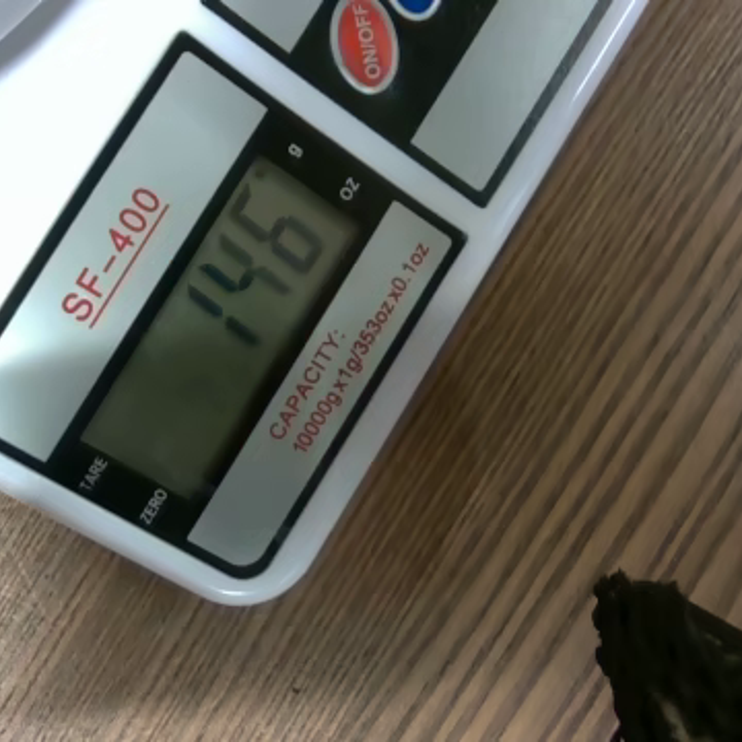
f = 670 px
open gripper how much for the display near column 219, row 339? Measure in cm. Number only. 2.0
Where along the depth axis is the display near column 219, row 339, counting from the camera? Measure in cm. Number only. 10.4
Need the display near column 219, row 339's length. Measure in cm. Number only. 5.1
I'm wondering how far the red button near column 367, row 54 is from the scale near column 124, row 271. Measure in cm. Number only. 5.1
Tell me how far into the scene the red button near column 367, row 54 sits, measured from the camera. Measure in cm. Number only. 10.6
